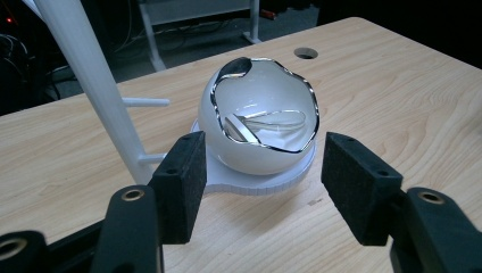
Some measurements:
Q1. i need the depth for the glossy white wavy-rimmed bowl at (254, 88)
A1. around 305 millimeters

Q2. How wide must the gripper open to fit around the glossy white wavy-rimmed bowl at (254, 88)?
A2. around 121 millimeters

